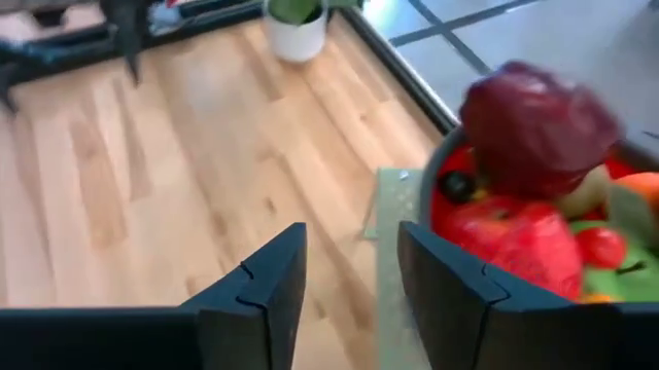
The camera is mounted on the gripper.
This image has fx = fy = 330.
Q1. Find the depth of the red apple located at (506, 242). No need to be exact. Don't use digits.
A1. Seventeen centimetres

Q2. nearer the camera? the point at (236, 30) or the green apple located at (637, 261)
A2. The green apple located at (637, 261)

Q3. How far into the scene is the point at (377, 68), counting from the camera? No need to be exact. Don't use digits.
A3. Fifty-seven centimetres

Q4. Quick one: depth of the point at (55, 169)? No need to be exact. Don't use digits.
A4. Forty-five centimetres

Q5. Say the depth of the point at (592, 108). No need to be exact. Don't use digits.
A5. Seventeen centimetres

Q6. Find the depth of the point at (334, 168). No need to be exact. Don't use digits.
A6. Forty-seven centimetres

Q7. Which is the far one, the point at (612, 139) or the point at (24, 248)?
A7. The point at (24, 248)

